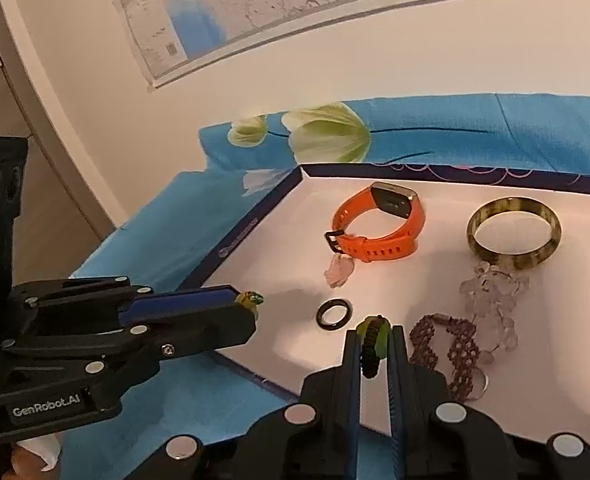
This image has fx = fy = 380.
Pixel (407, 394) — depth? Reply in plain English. Its depth is about 8.4 cm.
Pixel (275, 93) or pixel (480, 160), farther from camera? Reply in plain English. Pixel (275, 93).
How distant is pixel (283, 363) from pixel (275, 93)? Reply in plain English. Best guess: 35.8 cm.
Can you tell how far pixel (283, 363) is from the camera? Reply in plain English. I'd estimate 22.0 cm.
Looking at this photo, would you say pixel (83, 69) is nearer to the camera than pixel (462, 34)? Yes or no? no
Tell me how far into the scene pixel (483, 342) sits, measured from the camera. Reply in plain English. I'd say 16.4 cm.
